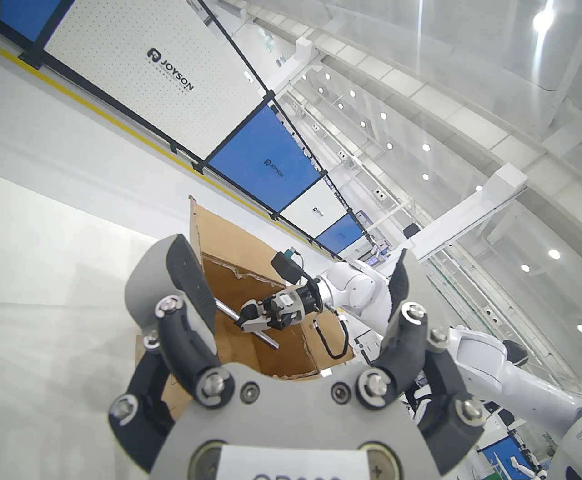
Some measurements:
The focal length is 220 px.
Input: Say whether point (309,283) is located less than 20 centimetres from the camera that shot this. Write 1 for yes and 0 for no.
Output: 0
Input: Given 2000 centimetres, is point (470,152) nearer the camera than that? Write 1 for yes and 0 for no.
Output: 1
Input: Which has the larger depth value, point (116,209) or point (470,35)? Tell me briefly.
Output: Point (470,35), by depth.
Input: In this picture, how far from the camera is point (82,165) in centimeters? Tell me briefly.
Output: About 116 centimetres from the camera.
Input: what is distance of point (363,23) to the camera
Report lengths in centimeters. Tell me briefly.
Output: Looks like 717 centimetres.
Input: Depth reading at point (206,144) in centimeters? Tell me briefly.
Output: 222 centimetres from the camera.
